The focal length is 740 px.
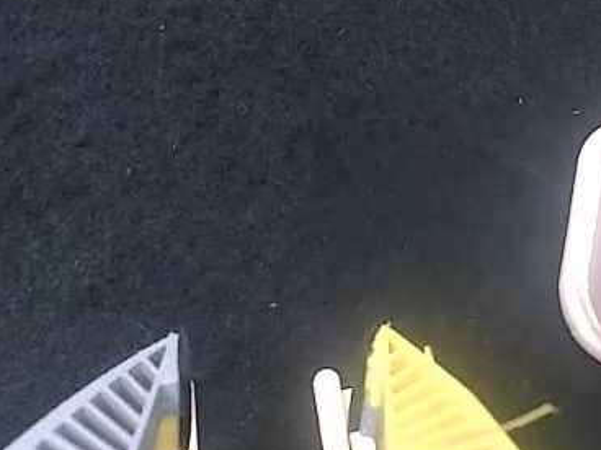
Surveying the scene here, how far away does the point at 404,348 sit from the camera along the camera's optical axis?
13.4cm

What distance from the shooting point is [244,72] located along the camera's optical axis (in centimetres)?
19.5

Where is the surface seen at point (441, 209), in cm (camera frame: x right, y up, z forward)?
(3.7, 0.4, 19.7)

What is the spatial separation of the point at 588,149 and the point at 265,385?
0.373ft

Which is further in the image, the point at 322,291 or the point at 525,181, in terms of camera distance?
the point at 525,181

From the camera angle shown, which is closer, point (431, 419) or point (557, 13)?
point (431, 419)

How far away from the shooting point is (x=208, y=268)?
17.4 centimetres

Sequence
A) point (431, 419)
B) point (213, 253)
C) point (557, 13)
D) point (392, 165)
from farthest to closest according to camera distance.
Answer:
point (557, 13), point (392, 165), point (213, 253), point (431, 419)

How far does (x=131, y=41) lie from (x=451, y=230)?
0.096 metres

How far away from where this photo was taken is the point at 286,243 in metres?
0.182

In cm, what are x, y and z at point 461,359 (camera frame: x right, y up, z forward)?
(3.9, -3.3, 18.4)

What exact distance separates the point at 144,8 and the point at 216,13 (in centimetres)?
1.9

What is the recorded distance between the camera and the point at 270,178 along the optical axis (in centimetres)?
18.7

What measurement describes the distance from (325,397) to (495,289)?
54mm

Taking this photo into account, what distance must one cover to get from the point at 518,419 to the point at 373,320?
43 mm

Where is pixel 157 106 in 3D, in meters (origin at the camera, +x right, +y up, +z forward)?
(-0.036, 0.030, 0.185)

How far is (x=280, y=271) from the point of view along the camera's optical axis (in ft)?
0.586

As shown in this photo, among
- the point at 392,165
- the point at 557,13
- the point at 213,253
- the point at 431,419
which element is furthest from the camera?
the point at 557,13

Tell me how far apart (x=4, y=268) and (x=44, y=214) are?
15 mm

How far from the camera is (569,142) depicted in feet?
0.705

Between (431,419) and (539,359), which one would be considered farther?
(539,359)

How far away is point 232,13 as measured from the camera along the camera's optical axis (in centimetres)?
20.0

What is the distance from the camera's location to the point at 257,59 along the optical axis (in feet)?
0.648
